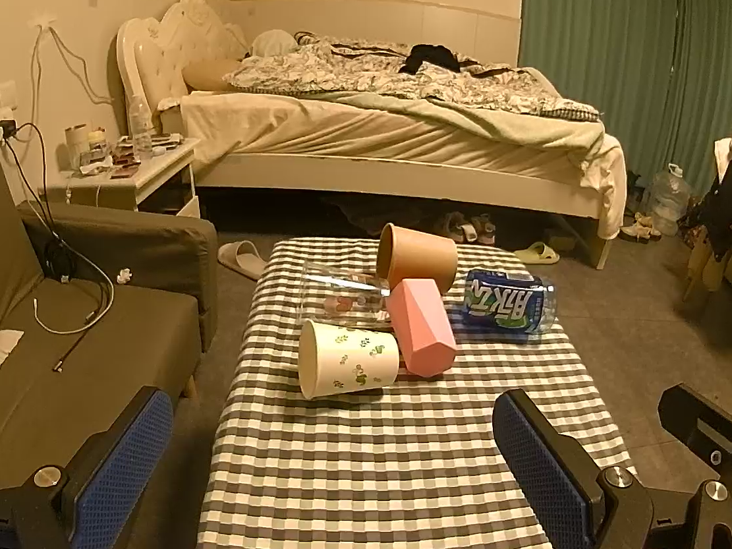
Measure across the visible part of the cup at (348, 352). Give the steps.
True span ≈ 5.6 cm
Edges: (348, 328), (348, 391)
Span in pixels = 391 - 328 = 63 px
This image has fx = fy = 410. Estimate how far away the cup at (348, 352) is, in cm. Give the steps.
Depth = focal length * true span / span in pixels = 410 * 5.6 / 63 = 36.4 cm
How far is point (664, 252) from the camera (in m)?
1.82
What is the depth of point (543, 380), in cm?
39.2
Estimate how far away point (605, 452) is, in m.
0.30
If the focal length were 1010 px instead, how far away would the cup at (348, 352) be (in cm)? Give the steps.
Depth = focal length * true span / span in pixels = 1010 * 5.6 / 63 = 89.8 cm
